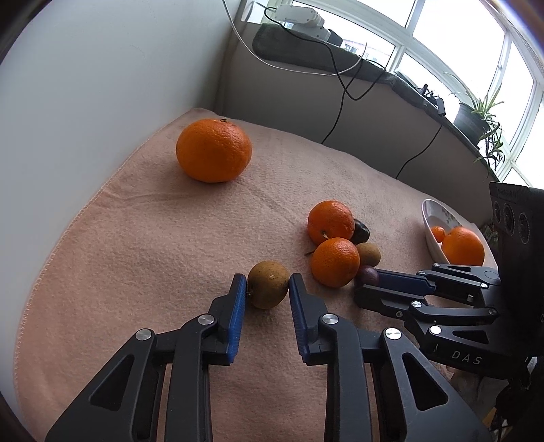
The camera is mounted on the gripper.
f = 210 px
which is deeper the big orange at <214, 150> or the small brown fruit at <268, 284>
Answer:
The big orange sits farther back.
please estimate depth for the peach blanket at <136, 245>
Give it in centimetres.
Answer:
12.3 centimetres from the camera.
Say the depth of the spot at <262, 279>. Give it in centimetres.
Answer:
About 11.3 centimetres from the camera.
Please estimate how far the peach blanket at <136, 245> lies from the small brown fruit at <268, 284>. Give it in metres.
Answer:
It comes to 0.093 metres.
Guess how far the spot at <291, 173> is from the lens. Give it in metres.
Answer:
That's 0.235 metres.
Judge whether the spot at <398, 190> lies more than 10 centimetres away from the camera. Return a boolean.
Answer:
True
